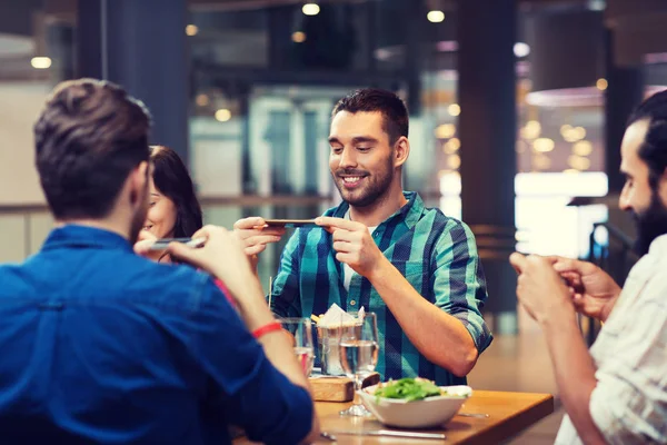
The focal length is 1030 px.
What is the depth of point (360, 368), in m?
2.373
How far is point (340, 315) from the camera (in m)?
2.594
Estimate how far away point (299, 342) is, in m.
2.348
